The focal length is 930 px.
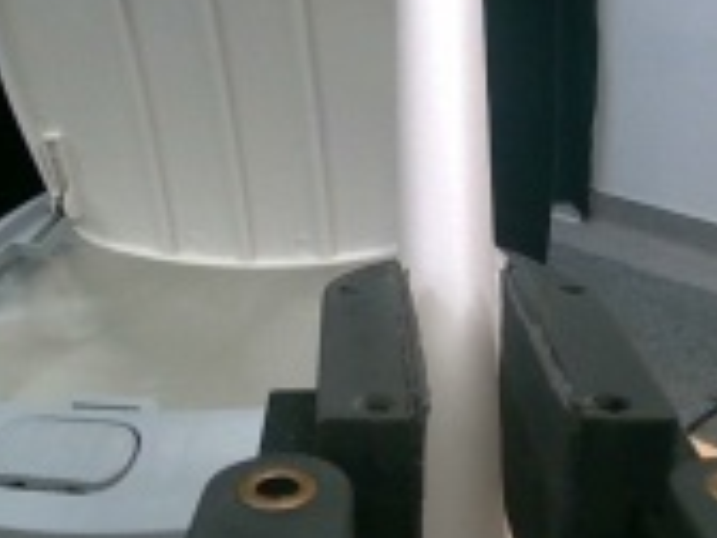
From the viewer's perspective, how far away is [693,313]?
1.766 metres

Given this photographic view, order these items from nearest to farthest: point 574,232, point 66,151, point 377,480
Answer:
1. point 377,480
2. point 66,151
3. point 574,232

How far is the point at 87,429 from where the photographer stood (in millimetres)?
231

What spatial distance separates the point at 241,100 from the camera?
332 mm

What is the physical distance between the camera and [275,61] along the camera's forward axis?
0.323 meters

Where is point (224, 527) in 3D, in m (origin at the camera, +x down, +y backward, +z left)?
(0.018, -0.065, 0.009)

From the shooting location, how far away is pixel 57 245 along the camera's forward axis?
1.183 feet

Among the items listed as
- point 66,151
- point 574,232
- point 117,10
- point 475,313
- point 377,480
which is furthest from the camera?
point 574,232

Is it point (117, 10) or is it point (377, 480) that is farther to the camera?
point (117, 10)

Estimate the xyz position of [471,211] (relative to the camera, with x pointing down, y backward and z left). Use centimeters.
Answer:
(-0.7, -10.7, -1.3)

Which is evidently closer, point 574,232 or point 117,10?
point 117,10

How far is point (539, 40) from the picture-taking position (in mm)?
1469

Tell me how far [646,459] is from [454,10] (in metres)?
0.069

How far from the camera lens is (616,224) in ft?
6.769

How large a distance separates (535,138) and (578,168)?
526 millimetres

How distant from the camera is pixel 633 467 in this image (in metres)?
0.074

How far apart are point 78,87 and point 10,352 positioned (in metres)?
0.099

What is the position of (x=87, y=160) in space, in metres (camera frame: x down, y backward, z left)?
(-0.041, -0.356, 0.103)

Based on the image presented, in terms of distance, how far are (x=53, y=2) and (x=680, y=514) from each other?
0.309m

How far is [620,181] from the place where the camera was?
2.015 m

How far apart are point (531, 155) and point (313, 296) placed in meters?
1.278

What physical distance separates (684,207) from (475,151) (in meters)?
1.940
